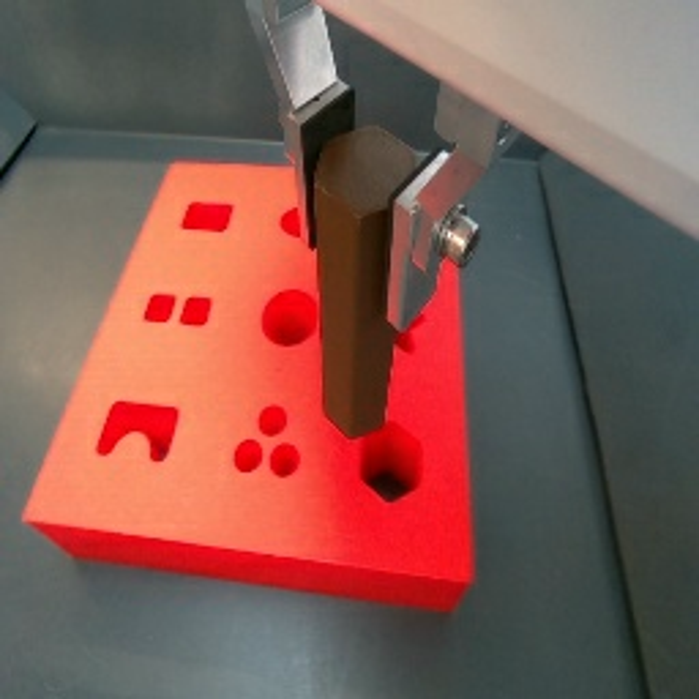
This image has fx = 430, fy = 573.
which farther the red block near 165,383 or the surface at 77,206 = the surface at 77,206
the surface at 689,465 z-depth = 0.232 meters
closer to camera (the surface at 593,222 vs the surface at 45,200) = the surface at 593,222
Euclidean distance the surface at 47,304 to the red block near 165,383 = 0.173 meters
line length the surface at 143,260 to the surface at 689,465 = 0.350 meters
farther from lens, the surface at 621,80 or the surface at 143,260 = the surface at 143,260
the surface at 47,304 depth from viewpoint = 0.347 meters
